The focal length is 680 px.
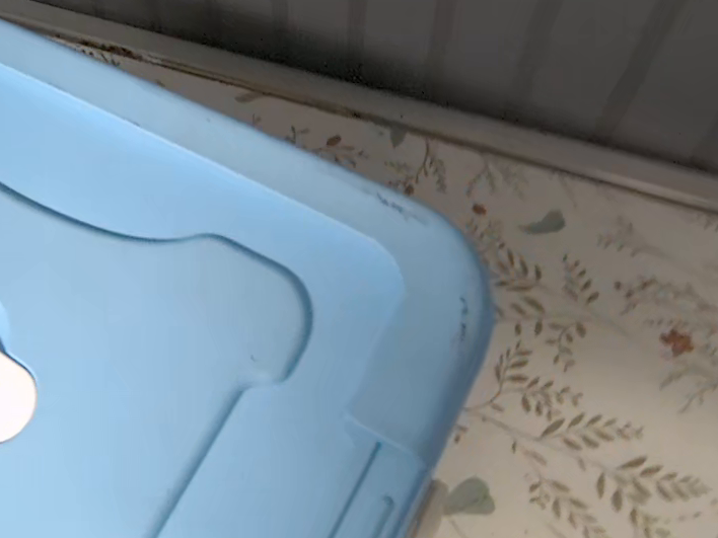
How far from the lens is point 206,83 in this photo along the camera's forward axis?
502 mm

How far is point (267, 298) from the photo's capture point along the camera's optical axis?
21.5 centimetres

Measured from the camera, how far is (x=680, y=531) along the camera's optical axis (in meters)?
0.363

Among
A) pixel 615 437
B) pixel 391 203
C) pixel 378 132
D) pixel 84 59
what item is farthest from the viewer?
pixel 378 132

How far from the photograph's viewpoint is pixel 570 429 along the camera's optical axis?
38.4 cm

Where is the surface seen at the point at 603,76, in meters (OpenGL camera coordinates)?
(0.138, 0.107, -0.460)

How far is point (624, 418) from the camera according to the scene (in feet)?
1.274

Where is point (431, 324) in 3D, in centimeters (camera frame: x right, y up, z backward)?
(1.8, -1.6, -20.8)

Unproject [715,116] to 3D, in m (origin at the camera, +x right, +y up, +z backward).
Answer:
(0.197, 0.082, -0.460)

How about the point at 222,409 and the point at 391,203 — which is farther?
the point at 391,203

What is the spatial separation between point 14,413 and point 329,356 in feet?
0.322

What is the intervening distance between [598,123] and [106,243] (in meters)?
0.363

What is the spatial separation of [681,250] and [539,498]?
0.538 ft

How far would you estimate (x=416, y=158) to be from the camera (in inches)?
18.56

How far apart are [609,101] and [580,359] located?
16.2cm

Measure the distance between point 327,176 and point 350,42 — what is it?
0.290 metres

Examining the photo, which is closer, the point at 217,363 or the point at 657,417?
the point at 217,363

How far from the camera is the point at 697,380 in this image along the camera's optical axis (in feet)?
1.314

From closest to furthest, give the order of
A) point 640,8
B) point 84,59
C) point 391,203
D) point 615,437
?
point 391,203 → point 84,59 → point 615,437 → point 640,8

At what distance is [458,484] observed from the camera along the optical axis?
14.44 inches

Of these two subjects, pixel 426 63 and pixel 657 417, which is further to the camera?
pixel 426 63

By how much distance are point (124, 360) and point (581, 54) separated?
0.350 m

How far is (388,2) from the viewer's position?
46.2 cm
